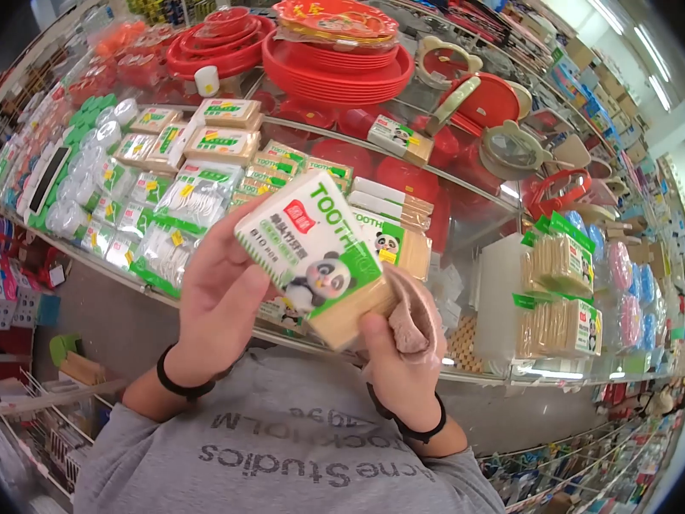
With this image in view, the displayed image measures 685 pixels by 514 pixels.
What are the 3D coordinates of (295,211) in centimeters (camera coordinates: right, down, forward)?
(-2.7, -2.6, 14.9)

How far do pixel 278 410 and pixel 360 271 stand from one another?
0.719 ft

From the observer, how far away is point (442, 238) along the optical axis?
789 mm

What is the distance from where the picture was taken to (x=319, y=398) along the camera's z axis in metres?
0.32

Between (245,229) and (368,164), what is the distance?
0.69m

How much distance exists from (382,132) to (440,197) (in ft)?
1.23

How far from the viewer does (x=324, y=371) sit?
0.38 metres

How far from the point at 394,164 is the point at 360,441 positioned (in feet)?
2.30

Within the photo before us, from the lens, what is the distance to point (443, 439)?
0.29 m

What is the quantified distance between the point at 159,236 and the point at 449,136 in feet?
3.07

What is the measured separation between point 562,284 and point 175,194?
0.61m

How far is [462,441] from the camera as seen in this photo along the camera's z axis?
0.31 m

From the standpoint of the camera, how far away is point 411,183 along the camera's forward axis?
760 mm

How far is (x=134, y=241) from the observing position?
339mm

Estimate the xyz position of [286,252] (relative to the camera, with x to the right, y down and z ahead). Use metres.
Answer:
(-0.034, -0.003, 0.159)

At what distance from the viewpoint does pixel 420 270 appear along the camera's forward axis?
0.34m

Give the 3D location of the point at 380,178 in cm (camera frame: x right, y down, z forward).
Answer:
(11.4, -23.0, 75.0)

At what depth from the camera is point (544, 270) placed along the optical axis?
0.989 ft
